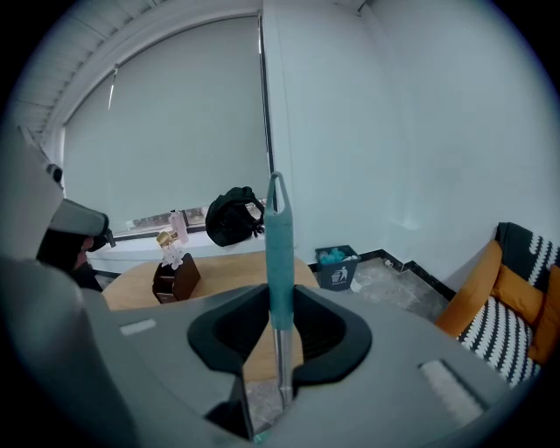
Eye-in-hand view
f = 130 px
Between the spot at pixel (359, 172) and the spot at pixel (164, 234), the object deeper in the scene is the spot at pixel (164, 234).
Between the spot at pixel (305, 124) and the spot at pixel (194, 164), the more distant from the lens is the spot at pixel (194, 164).
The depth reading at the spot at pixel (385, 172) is 83cm.
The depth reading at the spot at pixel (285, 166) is 76cm.
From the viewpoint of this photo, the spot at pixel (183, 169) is 86cm away.
